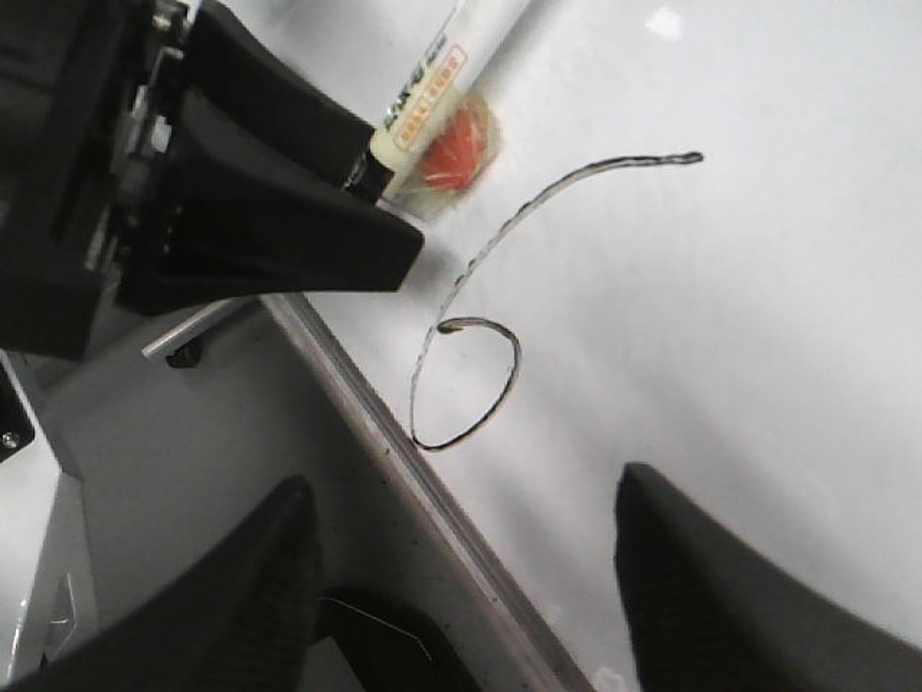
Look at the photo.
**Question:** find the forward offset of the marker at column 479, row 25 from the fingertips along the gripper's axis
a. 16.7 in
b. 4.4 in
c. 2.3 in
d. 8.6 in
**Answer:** b

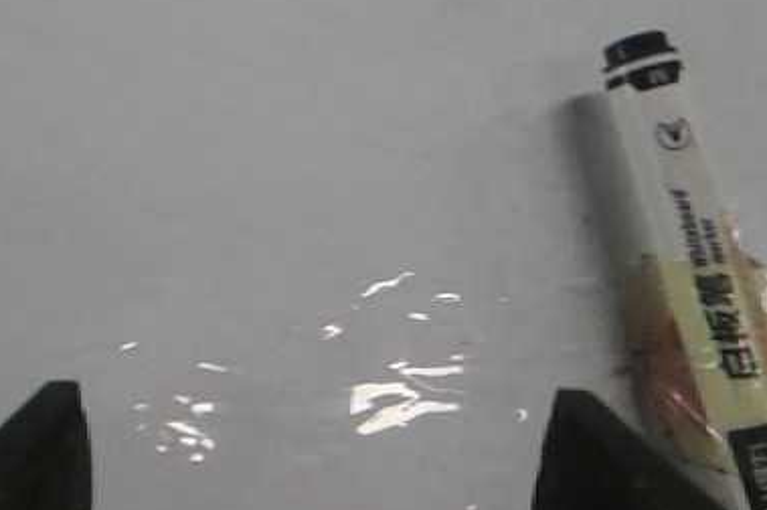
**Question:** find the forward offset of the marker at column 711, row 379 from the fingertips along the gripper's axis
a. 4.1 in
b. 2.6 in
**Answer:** b

